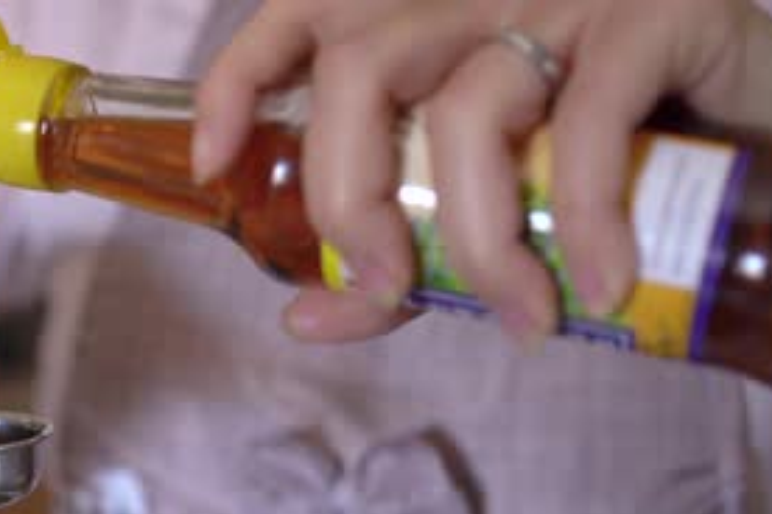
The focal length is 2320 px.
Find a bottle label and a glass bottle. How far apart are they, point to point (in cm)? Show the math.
Bottle label: at (661, 233), depth ≈ 53.3 cm
Glass bottle: at (683, 205), depth ≈ 52.9 cm
Offset in the image plane ≈ 0.7 cm
Depth offset = 53.3 - 52.9 = 0.4 cm
Total distance = √(offset in the image plane² + depth offset²) = √(0.7² + 0.4²) = 0.8 cm
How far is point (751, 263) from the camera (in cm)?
52.9
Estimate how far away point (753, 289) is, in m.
0.532
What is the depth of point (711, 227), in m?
0.527
